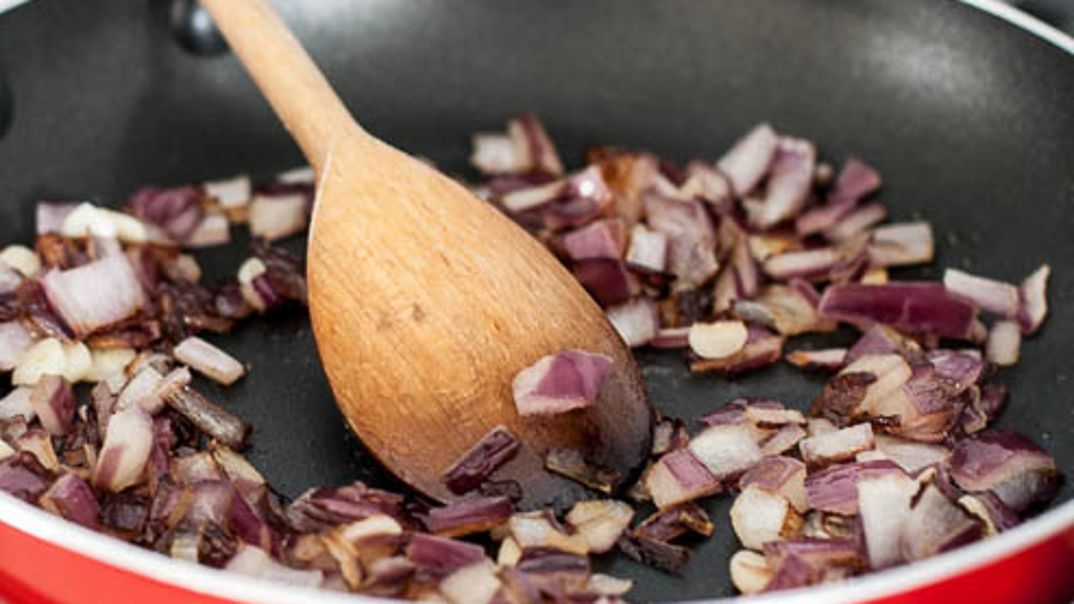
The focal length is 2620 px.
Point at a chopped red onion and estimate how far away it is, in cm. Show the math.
Pixel: (902, 306)
Edges: (822, 297), (974, 317)
Size in the image = sqrt((974 - 822)^2 + (317 - 297)^2) = 153 px
Physical size: about 2.7 cm
Depth = focal length * physical size / size in the image = 2620 * 2.7 / 153 = 46.2 cm
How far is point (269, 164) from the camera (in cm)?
51.4
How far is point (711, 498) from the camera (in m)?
0.428
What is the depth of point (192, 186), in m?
0.506
